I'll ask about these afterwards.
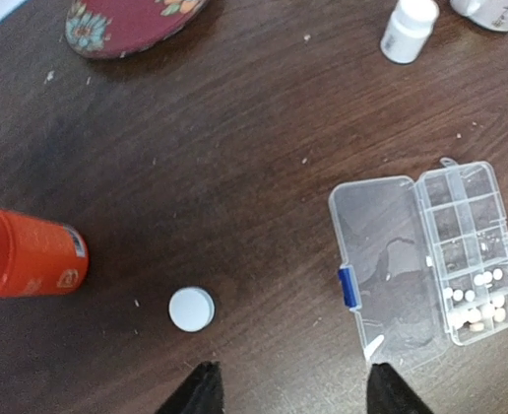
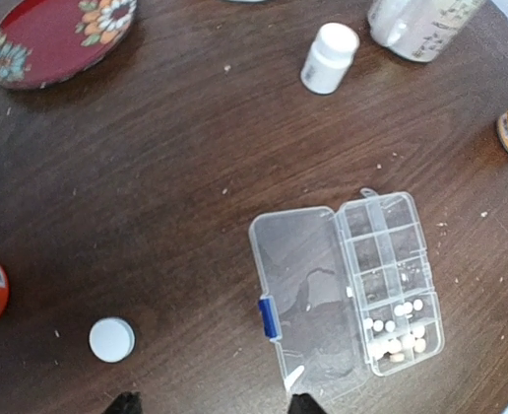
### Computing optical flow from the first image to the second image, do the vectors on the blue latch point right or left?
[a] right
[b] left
b

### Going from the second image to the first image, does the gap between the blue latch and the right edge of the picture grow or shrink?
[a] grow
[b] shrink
b

